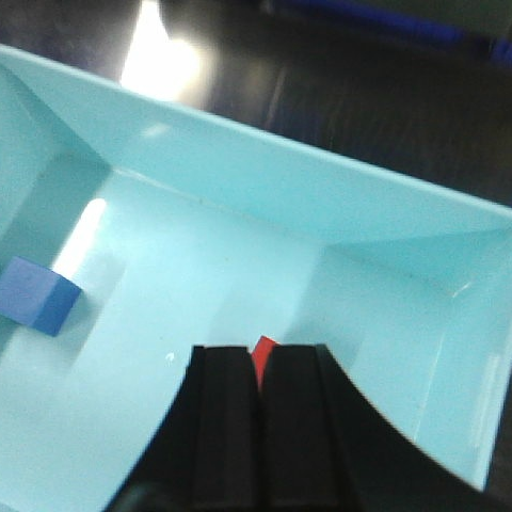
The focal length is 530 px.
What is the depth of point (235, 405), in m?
0.09
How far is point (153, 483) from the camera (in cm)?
7.3
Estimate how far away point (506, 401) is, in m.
0.32
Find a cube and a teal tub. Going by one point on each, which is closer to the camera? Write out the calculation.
Cube: at (29, 293), depth ≈ 31.1 cm
Teal tub: at (202, 228), depth ≈ 36.7 cm
Compare the depths: 31.1 < 36.7
Closer to the camera: cube
